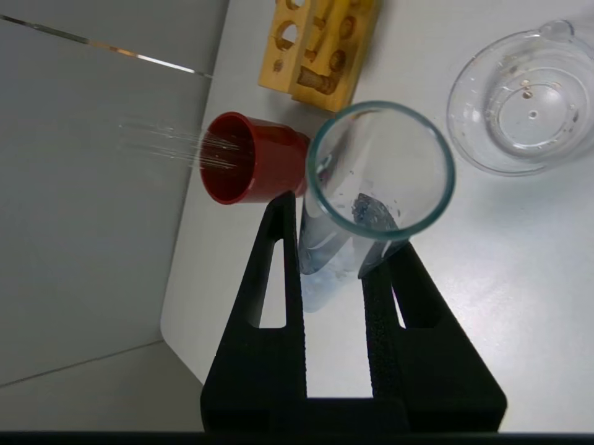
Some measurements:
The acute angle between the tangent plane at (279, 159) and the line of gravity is 6°.
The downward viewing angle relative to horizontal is 49°.
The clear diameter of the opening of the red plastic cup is 7 cm.
